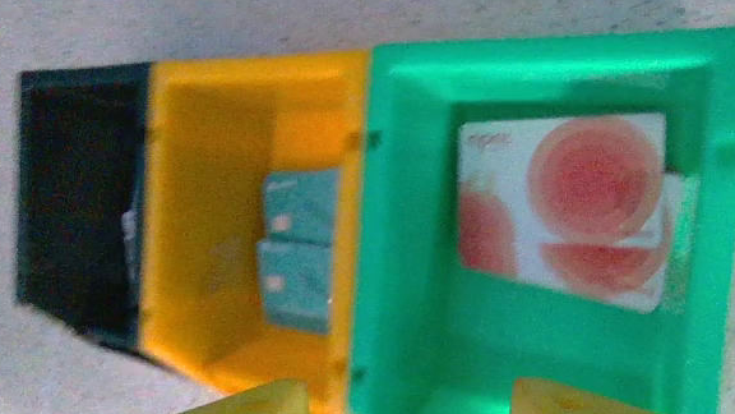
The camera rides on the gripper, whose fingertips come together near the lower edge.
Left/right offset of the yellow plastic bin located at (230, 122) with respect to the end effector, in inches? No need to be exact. 4 inches to the left.
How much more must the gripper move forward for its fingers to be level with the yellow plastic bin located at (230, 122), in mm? ~196 millimetres.
